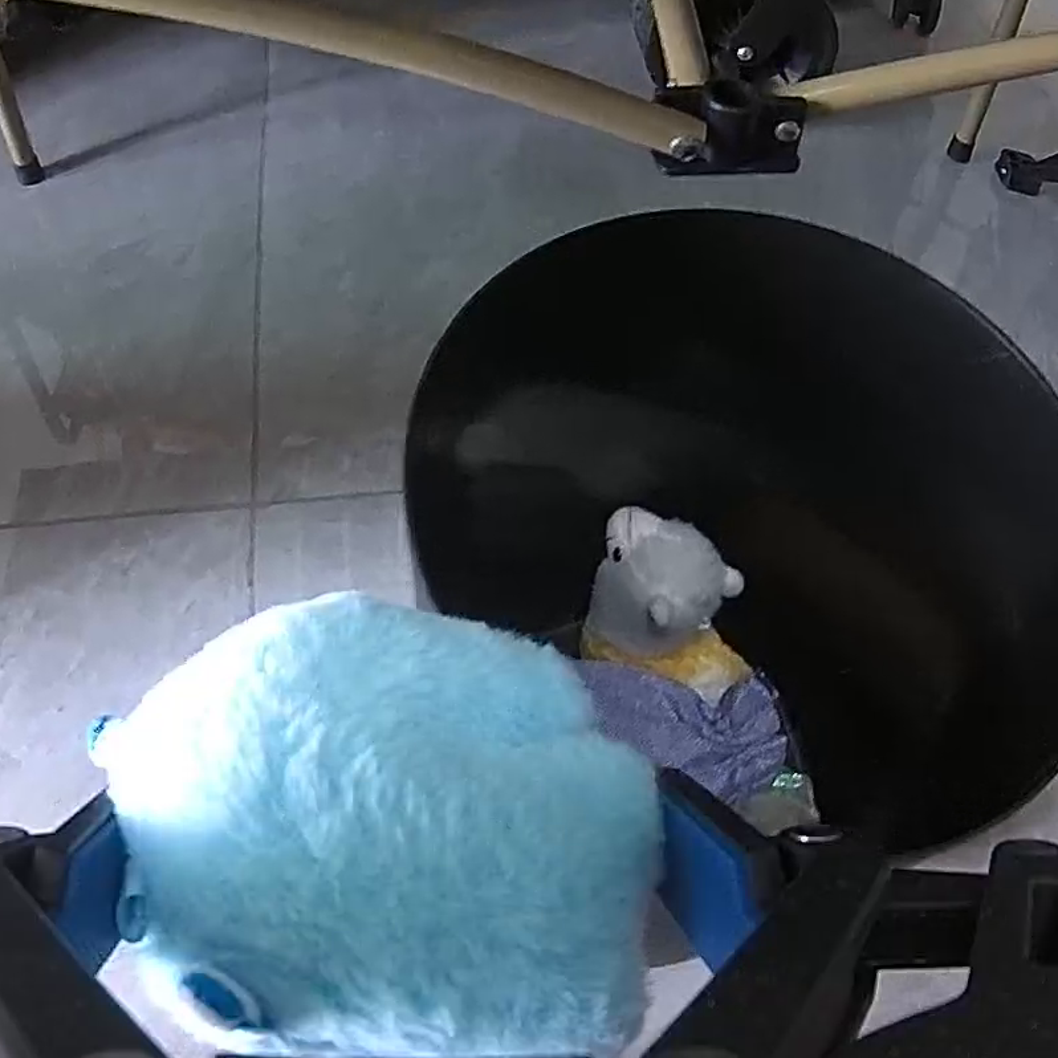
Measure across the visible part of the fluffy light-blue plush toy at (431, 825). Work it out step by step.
Real size ≈ 6.8 cm
Opposite edges: (121, 825), (659, 825)
Apparent size = 659 - 121 = 538 px
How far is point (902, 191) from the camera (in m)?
0.733
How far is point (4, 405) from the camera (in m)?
0.638
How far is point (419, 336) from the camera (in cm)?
65.4
